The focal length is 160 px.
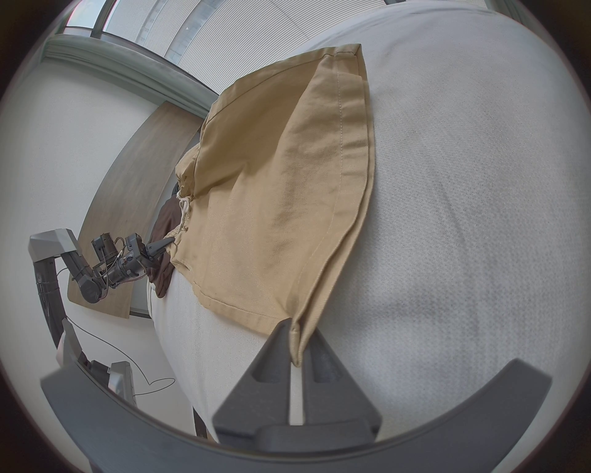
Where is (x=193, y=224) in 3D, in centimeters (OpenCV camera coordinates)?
(-20.1, -2.4, 28.2)

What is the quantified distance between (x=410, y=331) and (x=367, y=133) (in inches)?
4.68

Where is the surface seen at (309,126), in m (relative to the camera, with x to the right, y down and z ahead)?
(0.011, -0.082, 0.104)

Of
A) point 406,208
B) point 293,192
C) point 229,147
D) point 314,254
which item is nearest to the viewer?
point 406,208

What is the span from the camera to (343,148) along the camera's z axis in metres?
0.099

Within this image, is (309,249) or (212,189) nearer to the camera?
(309,249)

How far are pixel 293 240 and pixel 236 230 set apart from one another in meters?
0.078

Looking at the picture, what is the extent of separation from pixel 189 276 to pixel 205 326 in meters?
0.119

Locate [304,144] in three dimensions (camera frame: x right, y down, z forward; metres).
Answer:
(0.007, -0.069, 0.109)

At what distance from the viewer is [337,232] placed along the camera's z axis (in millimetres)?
86

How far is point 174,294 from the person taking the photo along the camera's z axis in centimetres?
27.9

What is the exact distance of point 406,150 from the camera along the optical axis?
0.075 m

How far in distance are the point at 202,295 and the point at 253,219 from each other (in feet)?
0.335

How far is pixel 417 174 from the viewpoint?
68 mm

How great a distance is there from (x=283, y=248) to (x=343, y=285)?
0.165 feet

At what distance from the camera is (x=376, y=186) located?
3.30 inches

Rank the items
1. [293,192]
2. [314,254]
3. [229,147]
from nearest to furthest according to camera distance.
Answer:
1. [314,254]
2. [293,192]
3. [229,147]

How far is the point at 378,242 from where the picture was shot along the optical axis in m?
0.074

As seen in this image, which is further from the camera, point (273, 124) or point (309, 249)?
point (273, 124)

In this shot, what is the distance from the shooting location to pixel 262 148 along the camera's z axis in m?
0.175

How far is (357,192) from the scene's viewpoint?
0.292 feet

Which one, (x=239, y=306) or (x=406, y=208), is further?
(x=239, y=306)

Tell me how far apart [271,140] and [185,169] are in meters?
0.184
